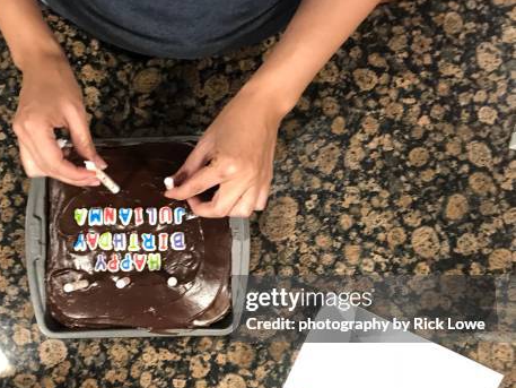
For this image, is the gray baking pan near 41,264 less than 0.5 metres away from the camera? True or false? False
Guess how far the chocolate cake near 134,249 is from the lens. About 1.07 metres
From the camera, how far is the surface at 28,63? About 1.02 metres
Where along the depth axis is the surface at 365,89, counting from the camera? About 1.15 metres
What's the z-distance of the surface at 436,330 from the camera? About 1.11 metres
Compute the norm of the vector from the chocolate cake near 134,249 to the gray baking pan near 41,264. About 0.11 metres
